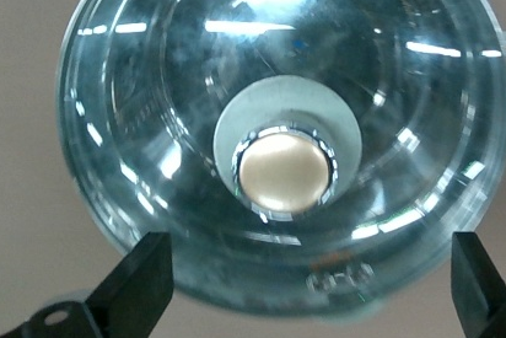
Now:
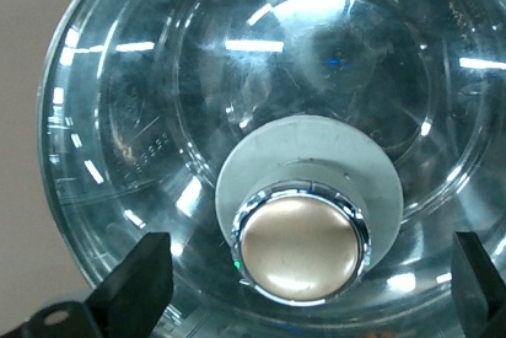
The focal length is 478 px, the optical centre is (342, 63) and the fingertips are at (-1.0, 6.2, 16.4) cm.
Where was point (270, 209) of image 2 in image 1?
[263, 142]
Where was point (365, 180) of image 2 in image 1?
[333, 126]
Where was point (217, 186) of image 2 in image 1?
[216, 133]
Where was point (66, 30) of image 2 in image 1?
[81, 15]
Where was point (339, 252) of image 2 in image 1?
[314, 176]
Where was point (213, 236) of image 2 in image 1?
[192, 195]
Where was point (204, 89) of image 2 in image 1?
[187, 63]
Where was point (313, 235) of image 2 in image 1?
[295, 162]
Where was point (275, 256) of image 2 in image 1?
[266, 178]
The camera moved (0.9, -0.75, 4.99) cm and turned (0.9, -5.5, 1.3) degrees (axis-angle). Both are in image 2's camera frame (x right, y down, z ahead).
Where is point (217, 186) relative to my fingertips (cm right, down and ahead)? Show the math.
In image 1: (216, 133)
Lens distortion: small
Corrected for the turn = (216, 133) rotated by (-0.9, 5.5, -1.3) degrees = (265, 141)
Shift in x = 265 - 217 = 48 px
Pixels from centre = 265 - 342 = -77 px
Depth = (focal length × move right - pixels from centre × move ahead) / shift = (478 × 0.9 - (-77) × 4.99) / 48 = (430.2 - (-384.23)) / 48 = 814.43 / 48 = 17.0 cm
Right of the camera = (x - centre x) × depth / focal length = (217 - 342) × 17.0 / 478 = -4.4 cm
Down from the camera = (y - centre y) × depth / focal length = (186 - 63) × 17.0 / 478 = 4.4 cm
Offset = (right, down, depth) - fingertips = (-4.4, 4.4, 17.0) - (-1.0, 6.2, 16.4) = (-3.4, -1.8, 0.6) cm
Would closing now pinch that exact spot? no
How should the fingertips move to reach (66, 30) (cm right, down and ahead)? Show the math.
In image 1: (81, 15)
Lens distortion: small
Corrected for the turn = (81, 15) rotated by (-0.9, 5.5, -1.3) degrees = (137, 30)
Shift in x = 137 - 66 = 71 px
Pixels from centre = 137 - 342 = -205 px
Depth = (focal length × move right - pixels from centre × move ahead) / shift = (478 × 0.9 - (-205) × 4.99) / 71 = (430.2 - (-1022.95)) / 71 = 1453.15 / 71 = 20.5 cm
Right of the camera = (x - centre x) × depth / focal length = (66 - 342) × 20.5 / 478 = -11.8 cm
Down from the camera = (y - centre y) × depth / focal length = (30 - 63) × 20.5 / 478 = -1.4 cm
Offset = (right, down, depth) - fingertips = (-11.8, -1.4, 20.5) - (-1.0, 6.2, 16.4) = (-10.8, -7.6, 4.1) cm
Would closing now pinch that exact spot? no
